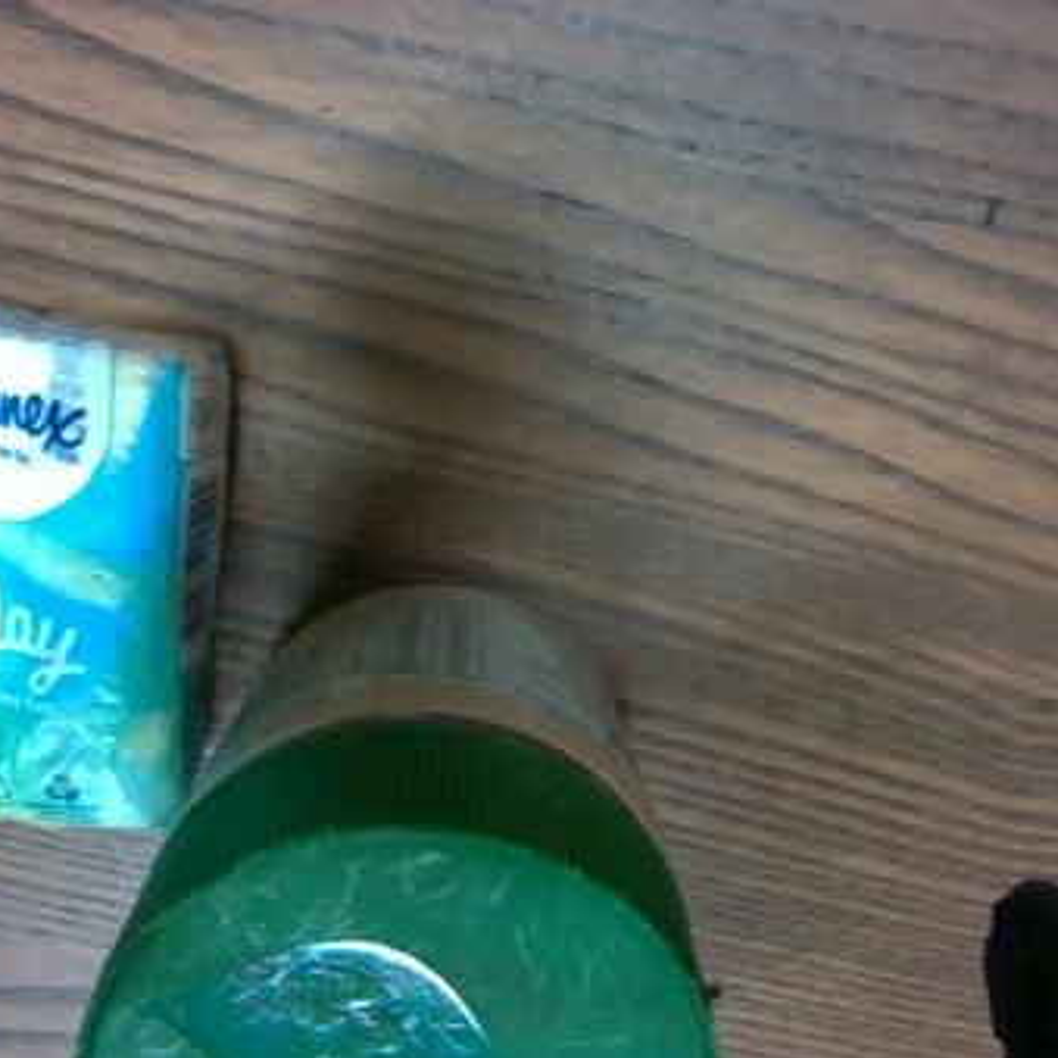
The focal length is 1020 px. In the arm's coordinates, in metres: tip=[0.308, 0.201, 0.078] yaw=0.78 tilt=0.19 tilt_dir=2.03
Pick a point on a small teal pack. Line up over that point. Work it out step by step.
Small teal pack: pixel (20, 426)
Spot straight below the gripper: (503, 921)
Offset right in the picture ≈ -0.065 m
Offset up in the picture ≈ 0.040 m
Picture right, in the arm's axes = (cos(yaw), sin(yaw)) = (cos(0.78), sin(0.78)) = (0.711, 0.703)
Picture up, in the arm's axes = (-sin(yaw), cos(yaw)) = (-0.703, 0.711)
Move = offset right × picture right + offset up × picture up = -0.065 × (0.711, 0.703) + 0.040 × (-0.703, 0.711) = (-0.074, -0.017) m
Goal = tip + move = (0.308, 0.201) + (-0.074, -0.017) = (0.234, 0.184) m
Distance to move = √((-0.074)² + (-0.017)²) = 0.076 m
Already lined up (within 0.02 m)? 0.076 ≥ 0.02, so no
